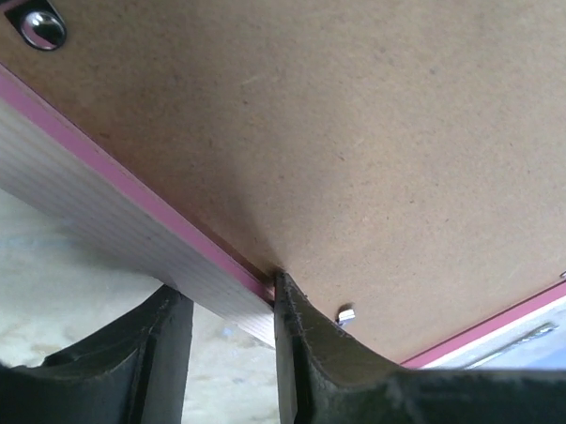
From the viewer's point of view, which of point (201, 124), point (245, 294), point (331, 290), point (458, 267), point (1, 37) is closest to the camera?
point (1, 37)

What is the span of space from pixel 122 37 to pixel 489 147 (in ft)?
0.381

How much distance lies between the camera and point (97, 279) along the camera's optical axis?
128mm

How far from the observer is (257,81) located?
92 millimetres

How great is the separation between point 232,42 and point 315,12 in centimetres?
1.8

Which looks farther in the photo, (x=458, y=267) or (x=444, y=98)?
(x=458, y=267)

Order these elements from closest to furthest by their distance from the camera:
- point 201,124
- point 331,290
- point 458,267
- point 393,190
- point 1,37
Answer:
point 1,37
point 201,124
point 393,190
point 331,290
point 458,267

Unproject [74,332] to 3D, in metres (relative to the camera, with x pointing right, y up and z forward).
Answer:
(-0.078, -0.045, 0.145)

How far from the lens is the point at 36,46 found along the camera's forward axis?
0.073m

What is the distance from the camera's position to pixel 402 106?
11.0cm

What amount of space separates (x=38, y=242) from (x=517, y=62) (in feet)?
0.459

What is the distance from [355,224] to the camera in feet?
0.472

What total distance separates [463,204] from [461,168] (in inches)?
0.88

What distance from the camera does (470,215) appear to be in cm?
16.4

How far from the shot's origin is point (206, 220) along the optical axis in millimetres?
120

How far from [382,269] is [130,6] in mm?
138

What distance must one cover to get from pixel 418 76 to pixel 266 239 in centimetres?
6.6

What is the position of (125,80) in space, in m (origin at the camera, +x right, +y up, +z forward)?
(-0.033, 0.028, 0.083)

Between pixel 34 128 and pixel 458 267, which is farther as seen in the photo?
pixel 458 267

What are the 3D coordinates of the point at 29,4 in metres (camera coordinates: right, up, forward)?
(-0.045, 0.037, 0.068)

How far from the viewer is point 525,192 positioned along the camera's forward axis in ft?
0.546

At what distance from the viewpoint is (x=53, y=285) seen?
12.3 centimetres
